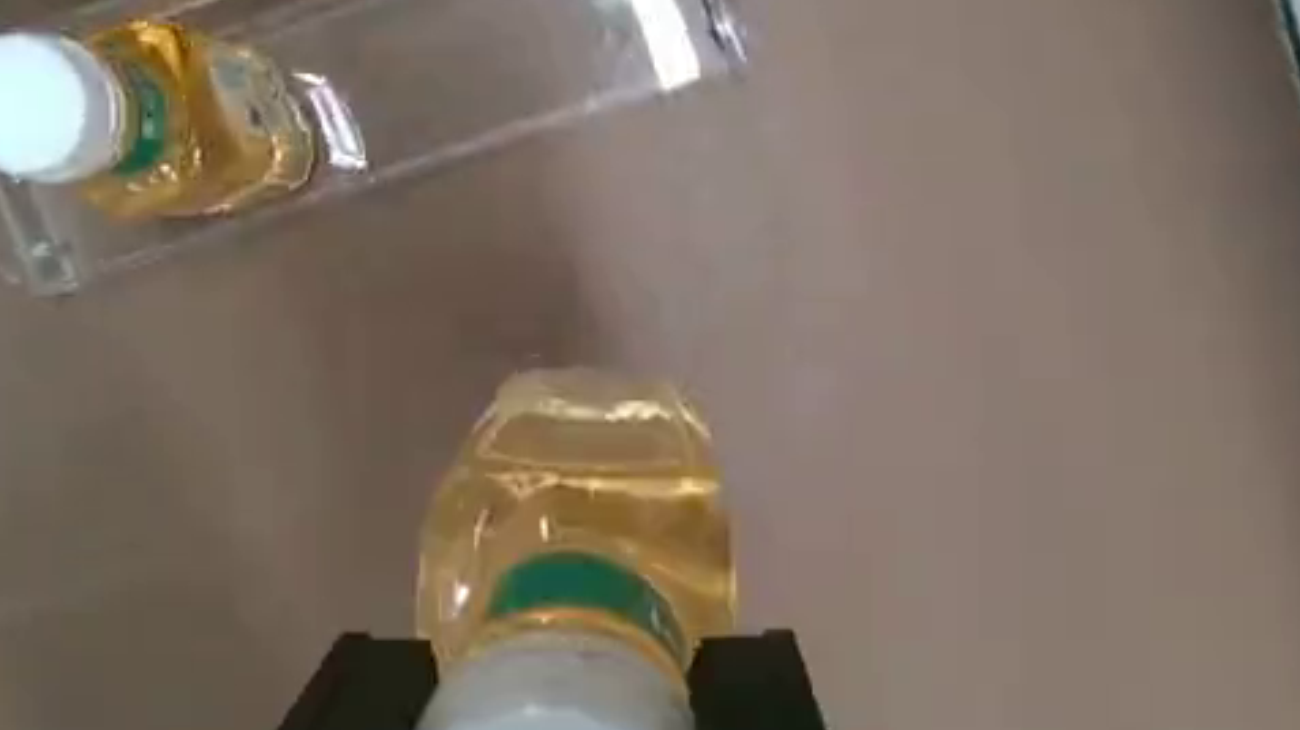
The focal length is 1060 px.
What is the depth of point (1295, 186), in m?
0.460
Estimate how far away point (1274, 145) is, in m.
0.458
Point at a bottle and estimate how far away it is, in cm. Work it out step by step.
Position in the image: (164, 118)
Edge pixels: (129, 25), (139, 216)
Span in pixels = sqrt((139 - 129)^2 + (216 - 25)^2) = 191 px
True span: about 6.4 cm
Depth = focal length * true span / span in pixels = 1060 * 6.4 / 191 = 35.5 cm
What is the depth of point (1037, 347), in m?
0.468
